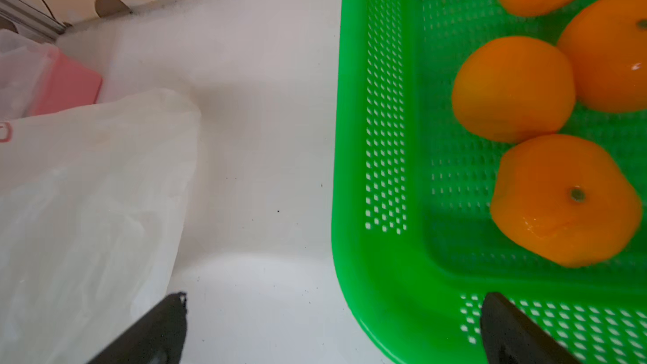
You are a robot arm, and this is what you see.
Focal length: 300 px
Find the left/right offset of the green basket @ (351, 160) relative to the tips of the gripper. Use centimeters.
right: 1.3
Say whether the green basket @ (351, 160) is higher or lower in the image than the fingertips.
Higher.
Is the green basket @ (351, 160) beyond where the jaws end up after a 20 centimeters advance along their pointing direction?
No.
